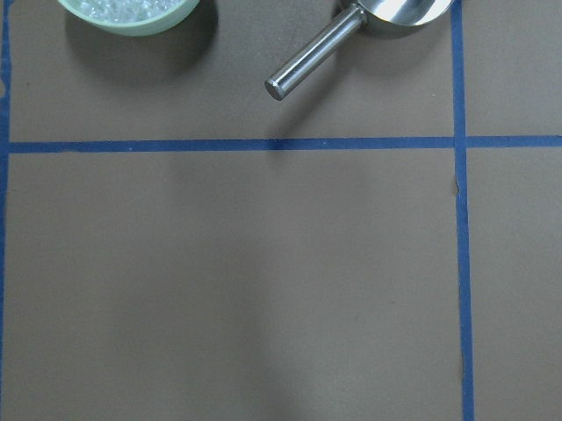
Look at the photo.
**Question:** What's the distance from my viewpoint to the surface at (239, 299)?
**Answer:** Close to 348 millimetres.

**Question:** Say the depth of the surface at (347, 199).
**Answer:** Depth: 352 millimetres.

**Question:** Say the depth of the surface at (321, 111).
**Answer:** Approximately 356 millimetres.

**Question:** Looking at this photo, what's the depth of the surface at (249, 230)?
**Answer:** That's 351 millimetres.

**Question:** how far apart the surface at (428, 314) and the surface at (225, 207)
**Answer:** Approximately 198 millimetres.

